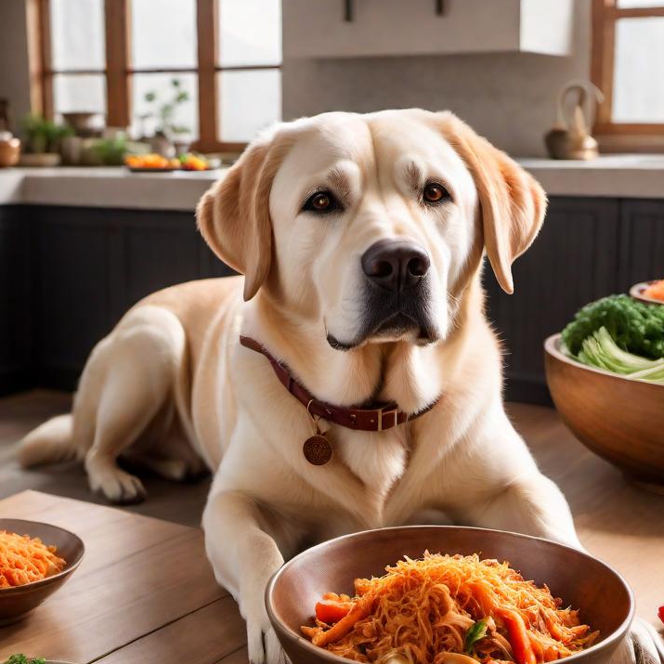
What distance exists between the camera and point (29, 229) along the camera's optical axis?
199 inches

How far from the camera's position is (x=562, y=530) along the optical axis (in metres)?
1.34

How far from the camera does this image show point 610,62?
4832mm

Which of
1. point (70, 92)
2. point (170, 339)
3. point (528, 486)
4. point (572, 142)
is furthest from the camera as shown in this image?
point (70, 92)

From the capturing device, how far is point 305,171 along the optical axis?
1404 millimetres

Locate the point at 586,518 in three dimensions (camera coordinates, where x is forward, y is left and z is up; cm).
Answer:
(155, -39, -29)

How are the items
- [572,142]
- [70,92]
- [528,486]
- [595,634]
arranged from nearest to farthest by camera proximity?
[595,634], [528,486], [572,142], [70,92]

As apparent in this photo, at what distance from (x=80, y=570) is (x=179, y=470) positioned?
1248 mm

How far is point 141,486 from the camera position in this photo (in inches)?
95.0

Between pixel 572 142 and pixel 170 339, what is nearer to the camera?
pixel 170 339

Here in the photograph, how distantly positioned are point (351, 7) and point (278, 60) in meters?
0.81

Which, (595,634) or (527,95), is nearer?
(595,634)

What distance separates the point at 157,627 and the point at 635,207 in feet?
10.2

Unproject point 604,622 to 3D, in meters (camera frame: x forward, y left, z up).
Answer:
(0.98, -0.26, -0.28)

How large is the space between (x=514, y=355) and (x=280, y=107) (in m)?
2.11

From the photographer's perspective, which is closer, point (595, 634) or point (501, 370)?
point (595, 634)

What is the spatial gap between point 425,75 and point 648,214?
169cm

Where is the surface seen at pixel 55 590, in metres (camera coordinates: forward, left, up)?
(1.14, 0.31, -0.29)

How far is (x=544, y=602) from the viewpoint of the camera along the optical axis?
3.25ft

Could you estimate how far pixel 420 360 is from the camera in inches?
55.9

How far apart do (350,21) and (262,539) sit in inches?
156

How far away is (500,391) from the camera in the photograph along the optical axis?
1.56 metres

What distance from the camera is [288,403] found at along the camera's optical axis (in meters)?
1.43
